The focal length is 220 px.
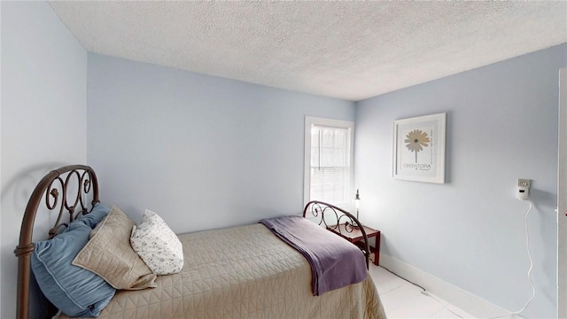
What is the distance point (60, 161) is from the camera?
1.46 metres

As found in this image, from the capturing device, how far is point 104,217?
5.40 ft

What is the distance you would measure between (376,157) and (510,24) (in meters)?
1.86

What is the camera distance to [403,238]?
272cm

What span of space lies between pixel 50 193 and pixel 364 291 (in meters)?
2.31

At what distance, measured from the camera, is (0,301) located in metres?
0.97

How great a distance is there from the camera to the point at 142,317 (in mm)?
1174

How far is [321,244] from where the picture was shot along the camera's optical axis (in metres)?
1.94

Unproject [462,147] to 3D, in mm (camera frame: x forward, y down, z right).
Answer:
(2207, -122, 1818)

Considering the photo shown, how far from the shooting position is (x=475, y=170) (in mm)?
2115

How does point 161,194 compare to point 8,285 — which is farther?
point 161,194

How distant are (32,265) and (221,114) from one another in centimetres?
180

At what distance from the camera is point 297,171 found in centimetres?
293

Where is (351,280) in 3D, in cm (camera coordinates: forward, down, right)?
(177, 98, 55)

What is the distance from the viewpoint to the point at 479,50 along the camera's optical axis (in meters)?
1.78

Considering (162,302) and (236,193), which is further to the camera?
(236,193)

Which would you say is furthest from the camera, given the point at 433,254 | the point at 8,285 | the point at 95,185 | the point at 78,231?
the point at 433,254

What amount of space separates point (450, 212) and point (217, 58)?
9.25 ft

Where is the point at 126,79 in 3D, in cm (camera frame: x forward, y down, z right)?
(202, -75, -146)

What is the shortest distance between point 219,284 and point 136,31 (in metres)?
1.87

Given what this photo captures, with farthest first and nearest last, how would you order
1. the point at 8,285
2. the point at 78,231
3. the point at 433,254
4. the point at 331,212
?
the point at 331,212 > the point at 433,254 > the point at 78,231 > the point at 8,285

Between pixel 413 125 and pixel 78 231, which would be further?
pixel 413 125

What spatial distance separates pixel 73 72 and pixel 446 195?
11.7 feet
